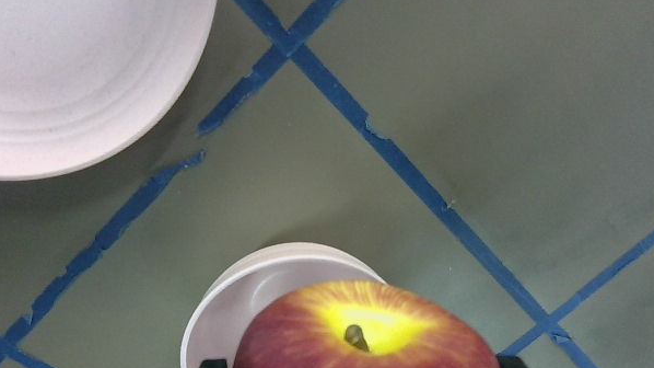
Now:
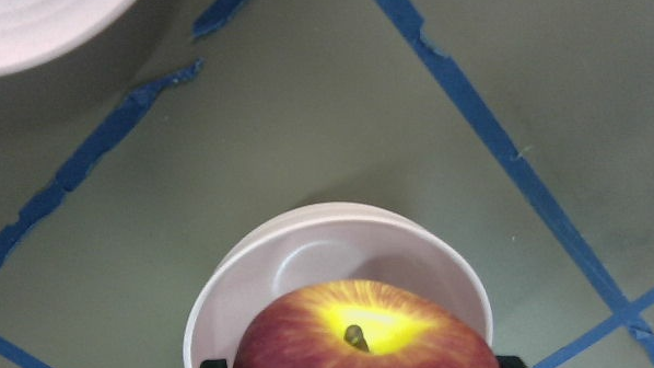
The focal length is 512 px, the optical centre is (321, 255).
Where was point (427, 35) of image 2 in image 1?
[371, 124]
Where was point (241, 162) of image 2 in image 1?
[236, 221]
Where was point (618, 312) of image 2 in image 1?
[540, 322]
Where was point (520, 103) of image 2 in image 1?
[445, 169]
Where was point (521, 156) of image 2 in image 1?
[449, 207]
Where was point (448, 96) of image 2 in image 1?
[391, 167]
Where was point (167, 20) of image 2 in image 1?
[179, 123]
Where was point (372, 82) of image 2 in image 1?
[332, 160]
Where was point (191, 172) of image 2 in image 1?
[198, 230]
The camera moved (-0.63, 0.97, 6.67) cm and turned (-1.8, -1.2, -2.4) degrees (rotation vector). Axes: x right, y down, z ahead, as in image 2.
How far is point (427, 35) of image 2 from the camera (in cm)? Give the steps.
In image 1: (371, 124)
Lens distortion: small
With the camera's turn undone = (371, 124) rotated by (1.8, 1.2, 2.4) degrees = (388, 109)
Parallax in y = 109 - 35 = 74 px
Pixels from centre = 109 - 255 = -146 px
Depth = (focal length * move down - pixels from centre * move ahead) / parallax = (512 * 0.97 - (-146) * 6.67) / 74 = (496.64 - (-973.82)) / 74 = 1470.46 / 74 = 19.9 cm
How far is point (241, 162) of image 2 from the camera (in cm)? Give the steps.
In image 1: (236, 221)
Lens distortion: small
With the camera's turn undone = (236, 221) rotated by (1.8, 1.2, 2.4) degrees = (249, 202)
Parallax in y = 202 - 162 = 40 px
Pixels from centre = 202 - 255 = -53 px
Depth = (focal length * move down - pixels from centre * move ahead) / parallax = (512 * 0.97 - (-53) * 6.67) / 40 = (496.64 - (-353.51)) / 40 = 850.15 / 40 = 21.3 cm
